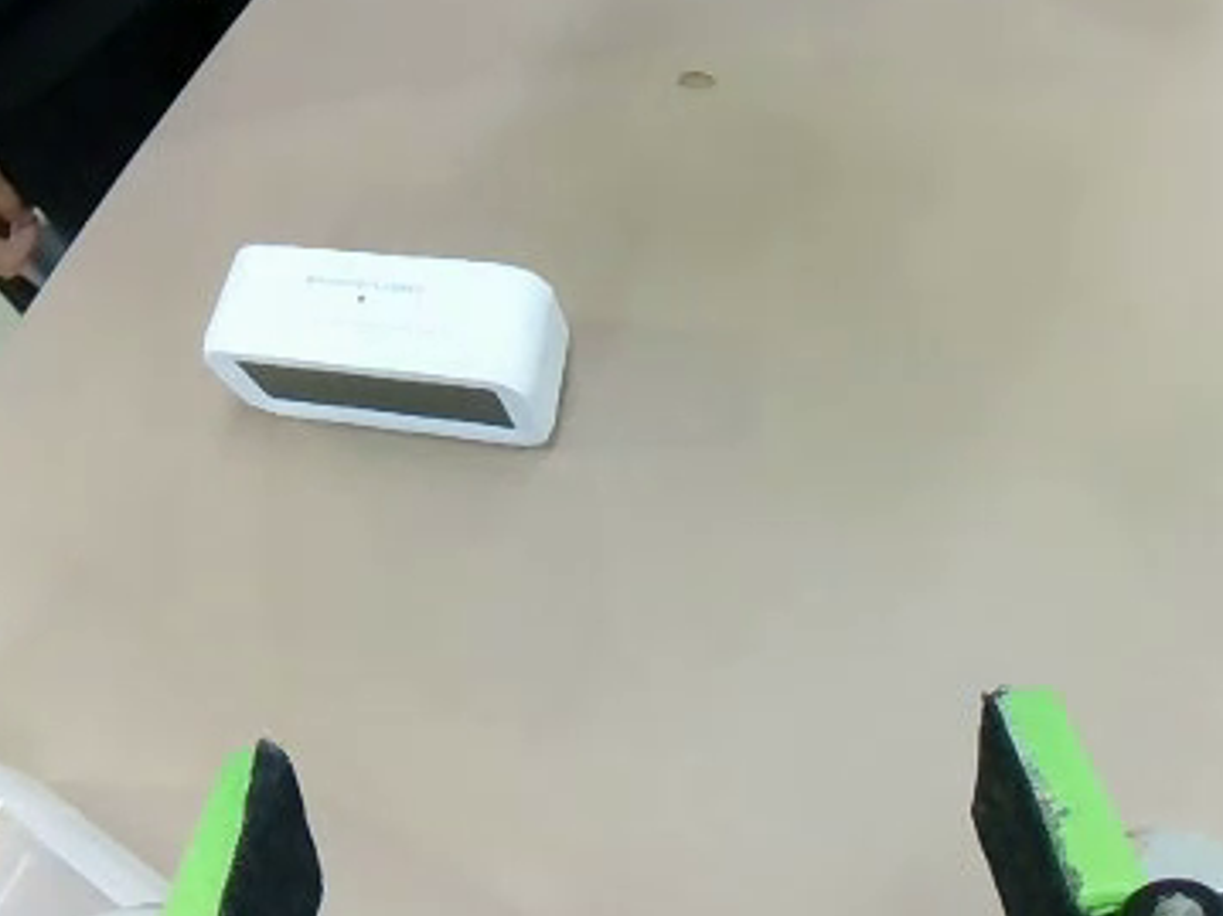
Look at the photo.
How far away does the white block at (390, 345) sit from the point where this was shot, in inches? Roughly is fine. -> 18 in
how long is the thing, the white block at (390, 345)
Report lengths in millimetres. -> 140 mm
